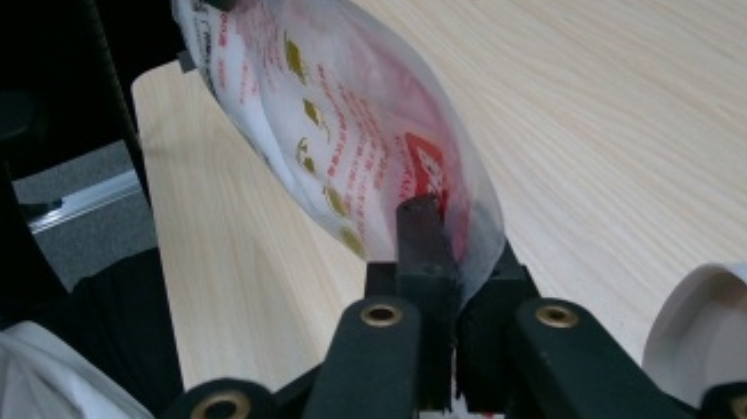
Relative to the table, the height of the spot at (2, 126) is 57 millimeters.
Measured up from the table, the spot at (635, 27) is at 0 millimeters.
